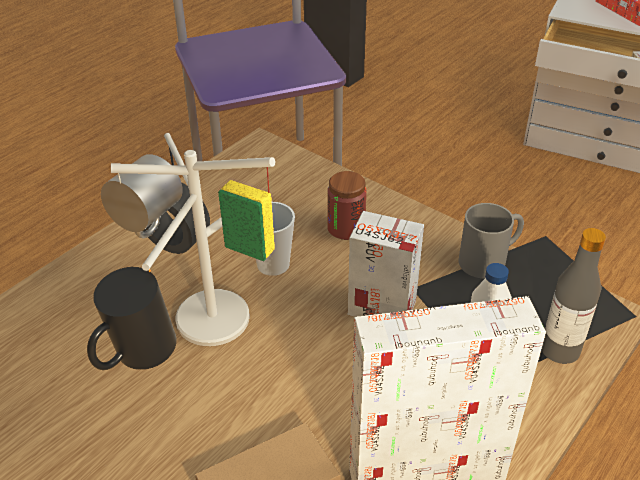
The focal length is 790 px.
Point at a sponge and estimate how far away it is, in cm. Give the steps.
Location: (247, 220)
Opposite edges: (222, 222), (272, 218)
Apparent size = √((272 − 222)² + (222 − 218)²) = 50 px
Actual size ≈ 7.0 cm
Distance = focal length × actual size ÷ apparent size = 790 × 7.0 ÷ 50 = 110.6 cm
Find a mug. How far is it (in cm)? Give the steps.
Location: (486, 243)
Opposite edges: (470, 274), (500, 206)
Apparent size = √((500 − 470)² + (274 − 206)²) = 74 px
Actual size ≈ 12.5 cm
Distance = focal length × actual size ÷ apparent size = 790 × 12.5 ÷ 74 = 133.4 cm
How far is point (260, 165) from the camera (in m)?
0.995
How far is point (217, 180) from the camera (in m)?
1.544
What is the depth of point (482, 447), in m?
0.982
